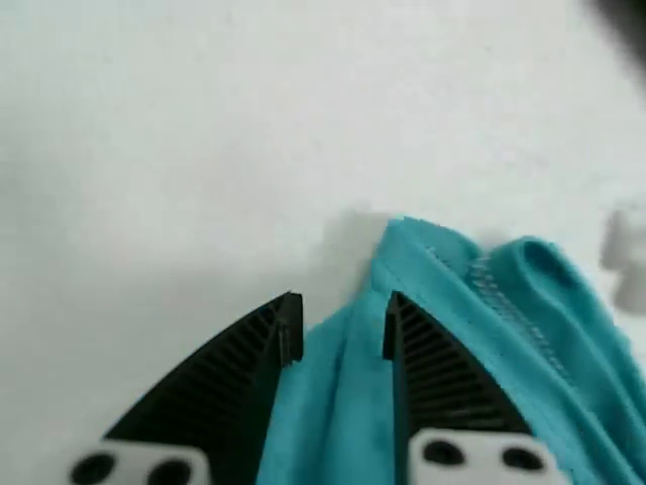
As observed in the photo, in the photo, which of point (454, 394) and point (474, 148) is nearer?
point (454, 394)

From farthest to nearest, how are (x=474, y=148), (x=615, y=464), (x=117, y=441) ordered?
1. (x=474, y=148)
2. (x=615, y=464)
3. (x=117, y=441)

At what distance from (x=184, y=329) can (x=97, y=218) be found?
0.06 m

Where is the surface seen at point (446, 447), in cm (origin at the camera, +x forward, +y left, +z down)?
(7.7, -2.1, 3.4)

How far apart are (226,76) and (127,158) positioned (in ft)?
0.17

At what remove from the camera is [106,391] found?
18.5 centimetres

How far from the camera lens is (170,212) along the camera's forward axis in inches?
7.19

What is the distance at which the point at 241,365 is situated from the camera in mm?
102

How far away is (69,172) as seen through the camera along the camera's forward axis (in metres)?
0.18

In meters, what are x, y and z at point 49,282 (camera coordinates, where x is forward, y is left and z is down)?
(0.186, 0.111, 0.016)

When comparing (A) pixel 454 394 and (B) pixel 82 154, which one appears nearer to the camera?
(A) pixel 454 394

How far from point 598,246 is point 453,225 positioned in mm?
54

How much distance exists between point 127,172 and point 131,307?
5.4 centimetres

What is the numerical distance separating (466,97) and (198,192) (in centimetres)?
11.0

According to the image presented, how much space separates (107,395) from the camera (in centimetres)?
18.5

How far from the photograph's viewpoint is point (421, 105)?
175 mm

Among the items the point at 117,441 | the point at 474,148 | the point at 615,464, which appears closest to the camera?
the point at 117,441

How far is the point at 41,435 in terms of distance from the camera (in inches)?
7.37

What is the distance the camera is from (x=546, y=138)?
0.17m

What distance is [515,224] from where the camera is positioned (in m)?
0.17

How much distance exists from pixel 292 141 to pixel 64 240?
0.10 meters

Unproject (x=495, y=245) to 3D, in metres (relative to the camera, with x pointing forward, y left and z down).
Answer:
(0.174, -0.066, 0.001)

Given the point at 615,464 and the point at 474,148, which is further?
the point at 474,148
